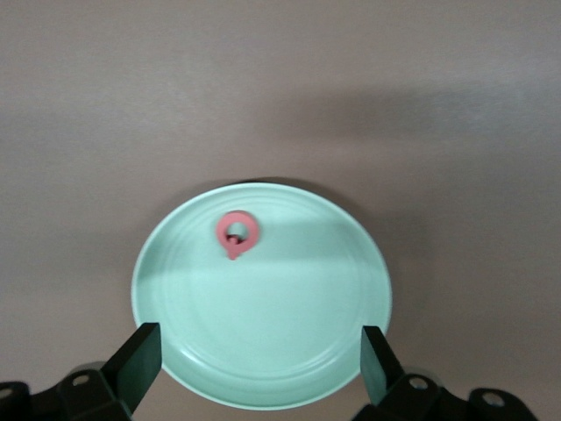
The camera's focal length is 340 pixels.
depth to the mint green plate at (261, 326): 11.4 inches
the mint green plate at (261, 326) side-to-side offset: 0.3 inches to the left
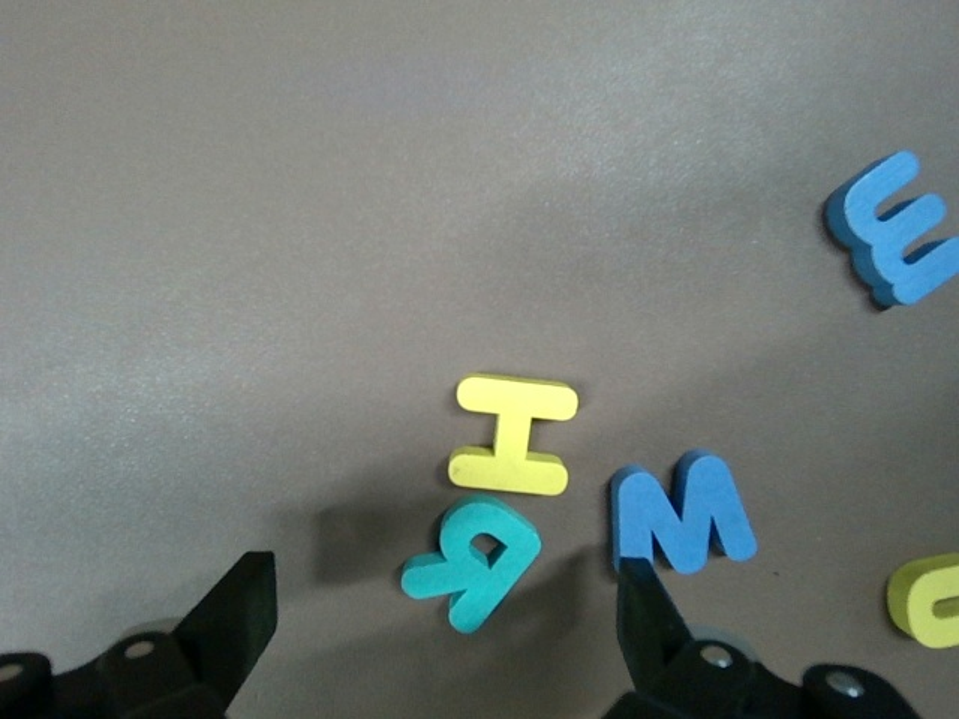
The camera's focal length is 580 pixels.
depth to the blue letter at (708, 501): 6.2 inches
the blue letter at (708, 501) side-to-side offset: 2.8 inches to the right
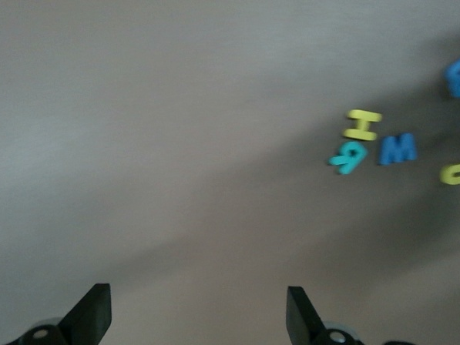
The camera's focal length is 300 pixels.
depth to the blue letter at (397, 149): 12.9 inches
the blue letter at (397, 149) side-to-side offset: 8.2 inches to the right
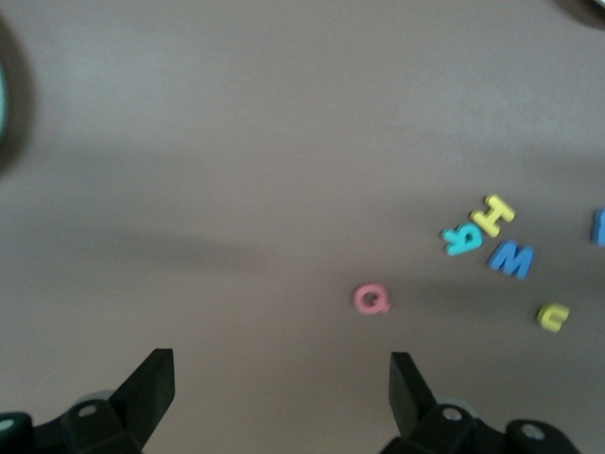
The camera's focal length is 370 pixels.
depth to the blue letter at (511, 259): 14.5 inches
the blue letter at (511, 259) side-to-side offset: 8.6 inches to the right
